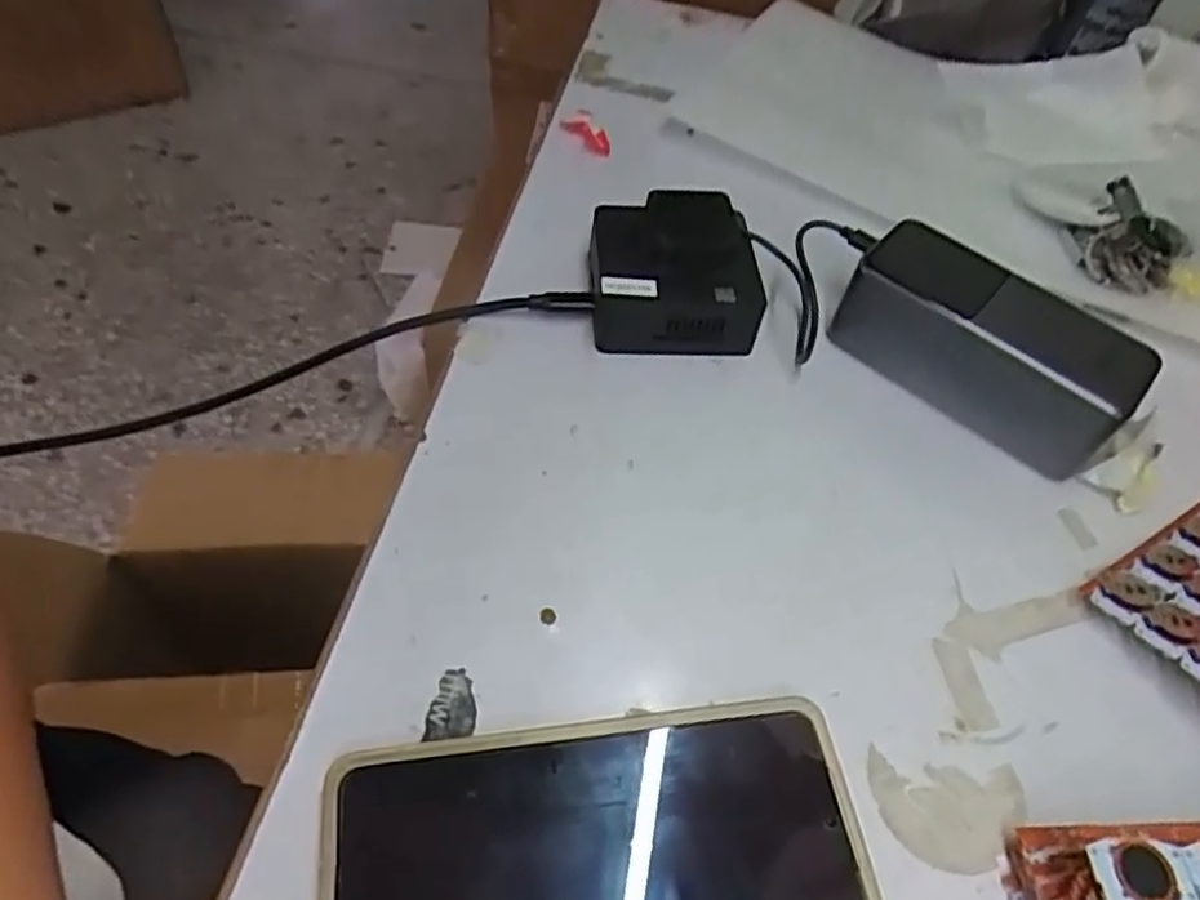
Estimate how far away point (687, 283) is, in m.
0.384
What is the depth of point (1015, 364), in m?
0.360
